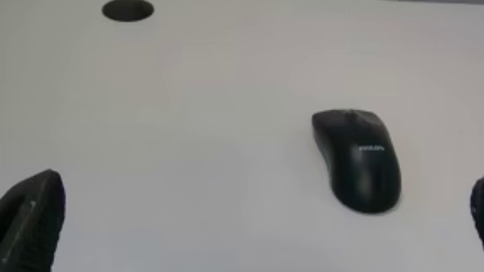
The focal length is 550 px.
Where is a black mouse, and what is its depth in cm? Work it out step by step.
Location: (354, 142)
Endpoints: (329, 169), (391, 148)
Span in pixels = sqrt((391 - 329)^2 + (169 - 148)^2) = 65 px
Physical span ≈ 4.9 cm
Depth = focal length * physical span / span in pixels = 550 * 4.9 / 65 = 41.5 cm
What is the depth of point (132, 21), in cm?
60.7
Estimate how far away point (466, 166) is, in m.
0.463
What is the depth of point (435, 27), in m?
0.635
